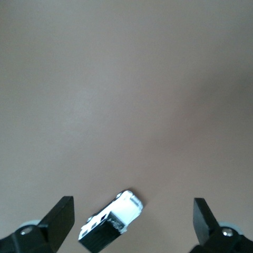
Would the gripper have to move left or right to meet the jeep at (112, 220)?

left

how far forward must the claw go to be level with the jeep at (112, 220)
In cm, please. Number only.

18.3

